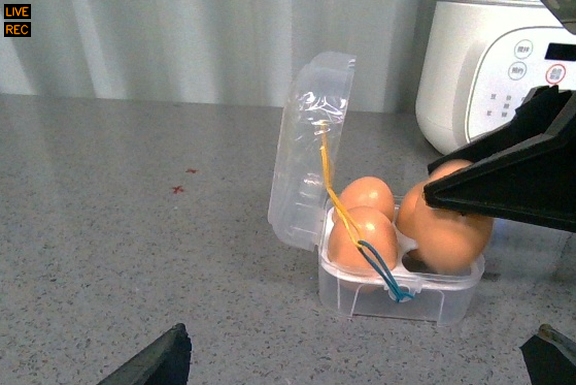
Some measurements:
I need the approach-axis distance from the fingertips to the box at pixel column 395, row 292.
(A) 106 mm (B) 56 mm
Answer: (A)
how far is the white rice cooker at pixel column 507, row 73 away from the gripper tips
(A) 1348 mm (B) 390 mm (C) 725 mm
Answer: (B)
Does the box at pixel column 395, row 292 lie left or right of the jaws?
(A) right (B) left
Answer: (A)
